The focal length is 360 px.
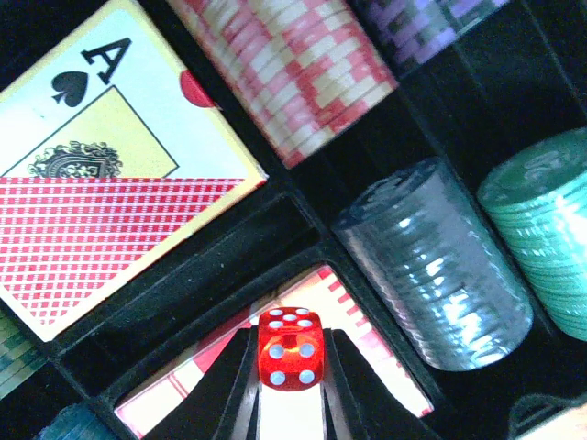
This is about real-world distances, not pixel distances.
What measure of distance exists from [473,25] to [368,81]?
0.094 ft

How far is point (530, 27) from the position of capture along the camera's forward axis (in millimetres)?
106

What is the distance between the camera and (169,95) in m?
0.104

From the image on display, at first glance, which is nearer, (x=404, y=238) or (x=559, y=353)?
(x=404, y=238)

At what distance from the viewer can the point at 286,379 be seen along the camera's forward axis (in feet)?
0.278

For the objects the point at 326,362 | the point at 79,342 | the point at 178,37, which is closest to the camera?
the point at 326,362

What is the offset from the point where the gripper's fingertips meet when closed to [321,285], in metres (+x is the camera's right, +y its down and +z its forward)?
(0.009, -0.014, 0.021)

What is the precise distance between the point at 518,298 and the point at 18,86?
0.156 metres

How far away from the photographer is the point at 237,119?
0.109 meters

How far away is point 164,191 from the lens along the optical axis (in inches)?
4.30

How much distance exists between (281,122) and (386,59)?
0.039m

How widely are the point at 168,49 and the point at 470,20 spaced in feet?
0.263

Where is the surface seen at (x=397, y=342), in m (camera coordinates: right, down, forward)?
(0.036, 0.041, 0.121)

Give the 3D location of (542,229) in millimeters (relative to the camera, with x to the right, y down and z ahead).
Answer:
(72, 2, 101)

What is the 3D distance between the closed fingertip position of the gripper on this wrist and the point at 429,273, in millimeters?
43

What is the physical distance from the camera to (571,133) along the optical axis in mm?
112

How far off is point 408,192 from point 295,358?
0.051 metres

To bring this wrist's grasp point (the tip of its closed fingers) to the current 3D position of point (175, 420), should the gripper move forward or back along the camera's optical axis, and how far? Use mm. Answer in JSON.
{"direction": "back", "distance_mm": 42}

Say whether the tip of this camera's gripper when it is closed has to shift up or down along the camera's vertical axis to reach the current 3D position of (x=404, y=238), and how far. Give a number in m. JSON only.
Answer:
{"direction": "up", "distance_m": 0.030}

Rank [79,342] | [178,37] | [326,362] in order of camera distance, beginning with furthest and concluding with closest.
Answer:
[79,342]
[178,37]
[326,362]

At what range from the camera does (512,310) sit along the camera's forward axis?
0.101 m

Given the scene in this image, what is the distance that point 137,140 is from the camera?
0.105m

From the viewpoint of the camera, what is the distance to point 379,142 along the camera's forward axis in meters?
0.121

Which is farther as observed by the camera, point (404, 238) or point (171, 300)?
point (171, 300)

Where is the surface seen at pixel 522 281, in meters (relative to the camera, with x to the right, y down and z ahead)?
(0.077, 0.020, 0.117)

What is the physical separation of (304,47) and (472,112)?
0.072m

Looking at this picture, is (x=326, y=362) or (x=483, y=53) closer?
(x=326, y=362)
